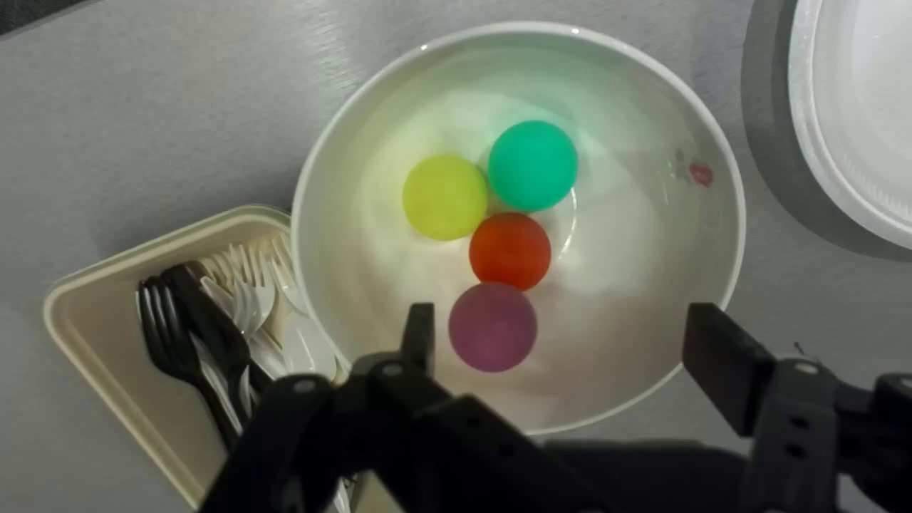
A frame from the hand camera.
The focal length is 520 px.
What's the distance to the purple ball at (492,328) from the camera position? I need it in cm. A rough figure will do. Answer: 22
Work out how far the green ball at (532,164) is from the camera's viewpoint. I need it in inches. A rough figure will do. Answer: 9
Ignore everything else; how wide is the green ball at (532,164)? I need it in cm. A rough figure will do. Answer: 4
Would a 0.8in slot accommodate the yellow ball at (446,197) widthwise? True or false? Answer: False
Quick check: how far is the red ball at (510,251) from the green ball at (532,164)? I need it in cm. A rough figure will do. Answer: 4
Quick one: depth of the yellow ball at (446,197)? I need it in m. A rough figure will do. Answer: 0.24
